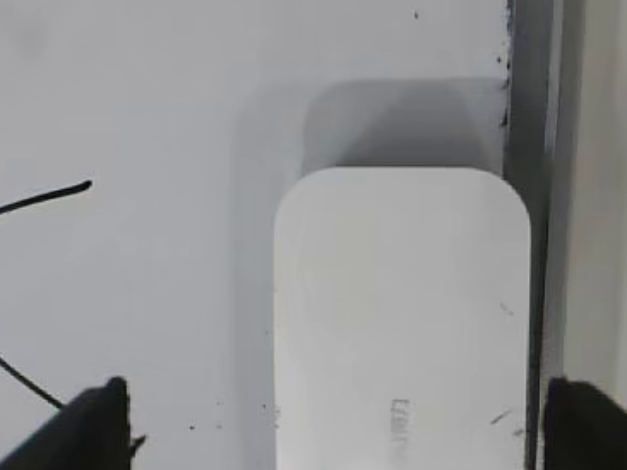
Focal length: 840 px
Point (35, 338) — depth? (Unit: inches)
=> about 9.6 in
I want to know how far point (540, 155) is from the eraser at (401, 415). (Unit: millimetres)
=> about 77 mm
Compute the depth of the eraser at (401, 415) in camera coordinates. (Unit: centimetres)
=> about 20.3 cm
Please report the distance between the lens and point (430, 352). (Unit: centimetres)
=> about 19.9 cm
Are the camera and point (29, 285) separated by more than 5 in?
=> yes
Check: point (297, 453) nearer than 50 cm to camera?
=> yes
